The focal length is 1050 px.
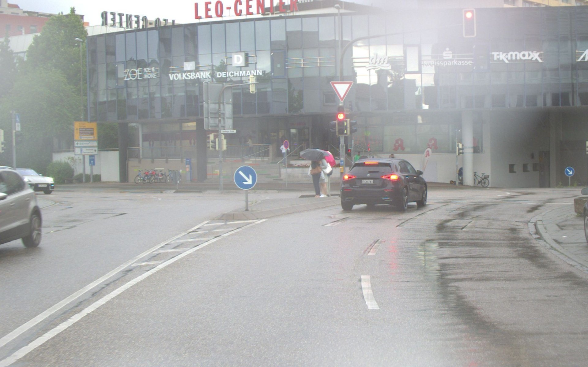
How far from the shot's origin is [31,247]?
1847 centimetres

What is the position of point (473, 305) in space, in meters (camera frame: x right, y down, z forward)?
(1.90, 1.32, 11.01)

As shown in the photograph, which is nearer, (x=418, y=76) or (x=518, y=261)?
(x=518, y=261)

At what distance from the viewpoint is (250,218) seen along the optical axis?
24.6 metres

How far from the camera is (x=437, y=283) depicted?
513 inches

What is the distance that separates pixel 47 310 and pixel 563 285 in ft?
20.1

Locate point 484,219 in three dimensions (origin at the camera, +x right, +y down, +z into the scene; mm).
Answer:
(4626, 955, 25191)

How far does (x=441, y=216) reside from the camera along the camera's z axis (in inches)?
1040

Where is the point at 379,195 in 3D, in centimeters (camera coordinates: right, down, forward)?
(236, 43, 2834)

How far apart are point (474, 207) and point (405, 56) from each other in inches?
1745

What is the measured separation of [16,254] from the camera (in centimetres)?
1728

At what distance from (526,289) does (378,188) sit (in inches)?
624

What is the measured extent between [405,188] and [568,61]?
48.3 metres

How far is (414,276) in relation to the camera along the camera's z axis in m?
13.8

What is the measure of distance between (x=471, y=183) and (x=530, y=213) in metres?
51.6

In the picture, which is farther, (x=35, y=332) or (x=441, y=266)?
(x=441, y=266)

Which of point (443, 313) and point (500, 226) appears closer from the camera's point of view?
point (443, 313)

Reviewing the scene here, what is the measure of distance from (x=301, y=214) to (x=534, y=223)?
5910mm

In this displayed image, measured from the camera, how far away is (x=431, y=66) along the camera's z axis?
73.3m

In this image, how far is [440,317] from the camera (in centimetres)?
1046

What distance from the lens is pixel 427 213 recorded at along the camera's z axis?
2753cm

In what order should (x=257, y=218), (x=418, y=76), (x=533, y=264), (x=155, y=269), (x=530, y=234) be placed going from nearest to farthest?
(x=155, y=269) → (x=533, y=264) → (x=530, y=234) → (x=257, y=218) → (x=418, y=76)

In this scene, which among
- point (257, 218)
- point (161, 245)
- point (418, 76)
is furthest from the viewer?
point (418, 76)
